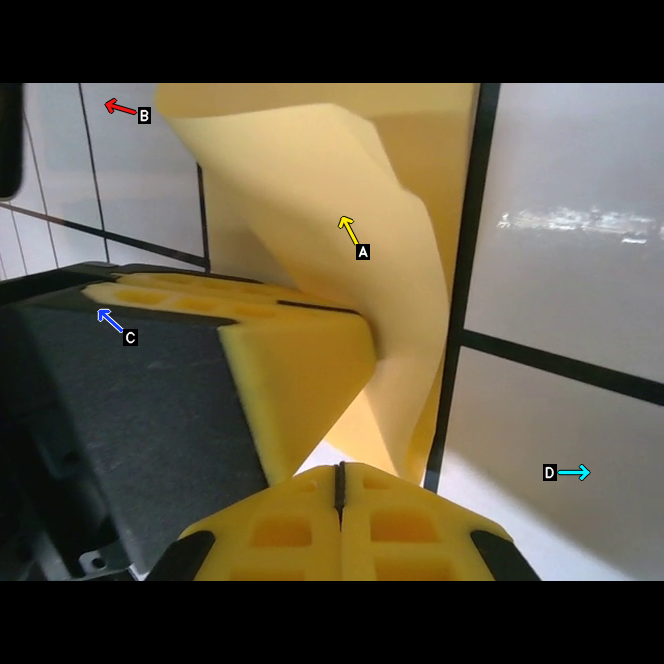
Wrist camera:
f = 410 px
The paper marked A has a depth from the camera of 10 cm.
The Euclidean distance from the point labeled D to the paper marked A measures 8 cm.
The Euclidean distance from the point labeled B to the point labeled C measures 15 cm.
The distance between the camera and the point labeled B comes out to 18 cm.
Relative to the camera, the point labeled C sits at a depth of 7 cm.
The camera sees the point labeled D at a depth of 8 cm.
